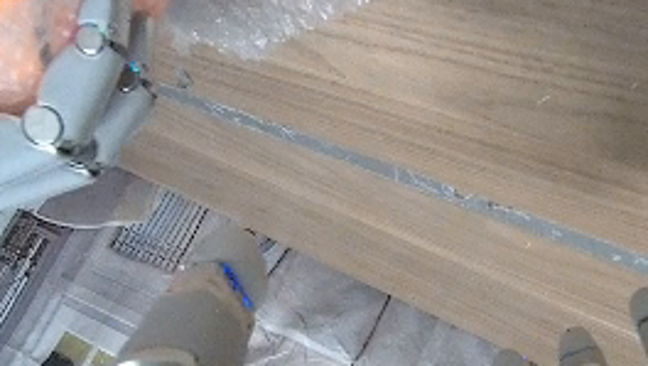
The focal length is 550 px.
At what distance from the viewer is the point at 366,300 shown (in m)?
0.638

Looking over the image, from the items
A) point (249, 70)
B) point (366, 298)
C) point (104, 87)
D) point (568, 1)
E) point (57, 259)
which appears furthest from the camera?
point (57, 259)

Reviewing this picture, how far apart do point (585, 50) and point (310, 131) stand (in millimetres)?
227

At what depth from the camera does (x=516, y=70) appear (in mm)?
235

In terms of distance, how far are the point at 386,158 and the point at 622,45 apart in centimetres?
19.0

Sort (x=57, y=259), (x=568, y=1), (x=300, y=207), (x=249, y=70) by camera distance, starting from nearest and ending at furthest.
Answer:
(x=568, y=1) < (x=249, y=70) < (x=300, y=207) < (x=57, y=259)

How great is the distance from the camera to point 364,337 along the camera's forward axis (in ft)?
2.000

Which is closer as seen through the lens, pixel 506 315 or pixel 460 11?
pixel 460 11

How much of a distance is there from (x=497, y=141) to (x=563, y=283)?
13.1cm

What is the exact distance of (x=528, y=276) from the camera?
1.224 ft

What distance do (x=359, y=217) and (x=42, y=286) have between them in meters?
0.586

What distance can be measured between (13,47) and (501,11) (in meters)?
0.174

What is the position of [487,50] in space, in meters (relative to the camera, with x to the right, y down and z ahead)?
(0.071, -0.051, 0.238)

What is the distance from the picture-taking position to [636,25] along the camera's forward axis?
18.3 centimetres

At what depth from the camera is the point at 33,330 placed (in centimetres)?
83.3

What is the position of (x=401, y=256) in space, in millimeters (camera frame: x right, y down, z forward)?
(73, 63, 494)

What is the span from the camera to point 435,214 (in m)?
0.388

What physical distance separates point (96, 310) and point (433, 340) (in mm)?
487

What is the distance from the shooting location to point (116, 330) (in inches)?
30.51

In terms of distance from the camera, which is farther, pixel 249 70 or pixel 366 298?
pixel 366 298

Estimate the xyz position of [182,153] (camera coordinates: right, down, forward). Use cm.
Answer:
(-14.5, -2.3, 64.0)

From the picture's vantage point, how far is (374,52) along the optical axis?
0.289 meters

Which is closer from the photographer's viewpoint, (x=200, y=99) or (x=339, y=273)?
(x=200, y=99)
